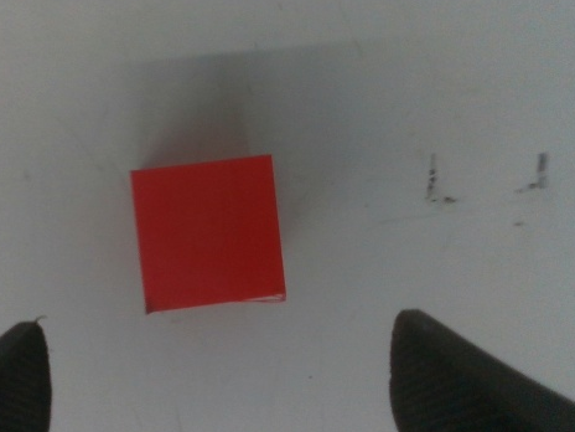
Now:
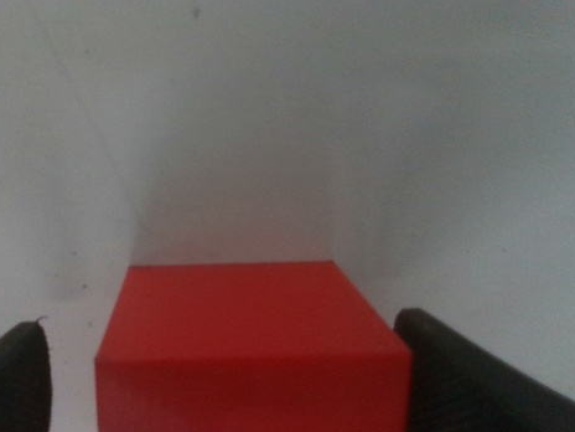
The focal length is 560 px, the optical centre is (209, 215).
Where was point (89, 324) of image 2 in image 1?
[420, 129]
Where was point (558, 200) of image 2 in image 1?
out of view
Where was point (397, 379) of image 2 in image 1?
on the gripper
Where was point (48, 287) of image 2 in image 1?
[397, 108]
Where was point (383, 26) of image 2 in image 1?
out of view
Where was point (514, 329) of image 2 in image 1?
out of view
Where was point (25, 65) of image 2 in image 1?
out of view
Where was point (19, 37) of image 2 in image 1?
out of view
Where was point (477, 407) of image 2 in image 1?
on the gripper
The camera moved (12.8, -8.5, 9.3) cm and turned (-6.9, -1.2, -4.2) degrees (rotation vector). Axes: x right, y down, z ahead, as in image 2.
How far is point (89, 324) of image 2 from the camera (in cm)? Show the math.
Same point in image 1: (420, 129)
Lens distortion: small
Without the rotation = (420, 129) rotated by (6.9, 1.2, 4.2) degrees = (447, 74)
Shift in x = 447 − 89 = 358 px
Pixels from centre = 447 − 209 = 238 px
Depth = (focal length × move right − pixels from centre × move ahead) ÷ shift = (560 × 12.8 − 238 × 9.3) ÷ 358 = (7168 − 2213.4) ÷ 358 = 4954.6 ÷ 358 = 13.8 cm
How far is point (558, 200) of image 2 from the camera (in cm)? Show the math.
Same point in image 1: out of view, so can't triangulate
Depth by eye ≈ 13.6 cm
